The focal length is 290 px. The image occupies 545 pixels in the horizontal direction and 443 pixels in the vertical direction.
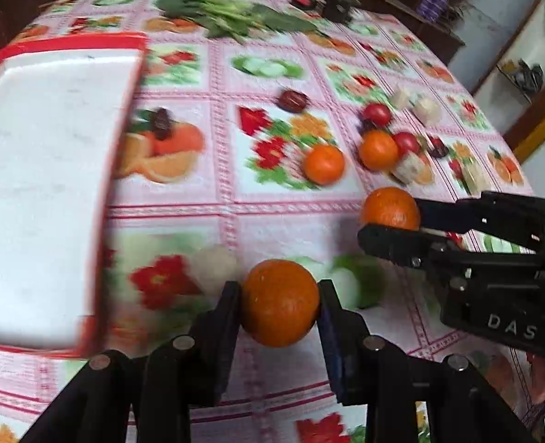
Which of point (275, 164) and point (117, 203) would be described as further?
point (275, 164)

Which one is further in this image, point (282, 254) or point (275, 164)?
point (275, 164)

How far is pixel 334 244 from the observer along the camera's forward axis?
19.5cm

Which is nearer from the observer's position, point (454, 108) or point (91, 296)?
point (91, 296)

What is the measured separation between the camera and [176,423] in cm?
4.9

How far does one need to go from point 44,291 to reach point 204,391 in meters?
0.127

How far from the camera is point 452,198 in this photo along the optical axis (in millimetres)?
265

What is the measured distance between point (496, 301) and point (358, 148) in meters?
0.210

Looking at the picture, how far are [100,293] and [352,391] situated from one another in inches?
5.50

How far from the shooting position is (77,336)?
119mm

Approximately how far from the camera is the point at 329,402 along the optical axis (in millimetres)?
138

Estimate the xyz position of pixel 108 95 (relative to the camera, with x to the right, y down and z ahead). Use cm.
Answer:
(-14.9, -11.2, 20.9)

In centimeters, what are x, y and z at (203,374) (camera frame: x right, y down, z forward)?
(-2.0, 4.3, 7.1)

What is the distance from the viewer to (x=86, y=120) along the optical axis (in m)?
0.189

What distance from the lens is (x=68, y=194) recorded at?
0.157 meters

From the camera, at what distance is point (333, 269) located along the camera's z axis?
185mm

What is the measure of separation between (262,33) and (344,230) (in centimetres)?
30.9

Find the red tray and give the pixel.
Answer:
(104, 219)
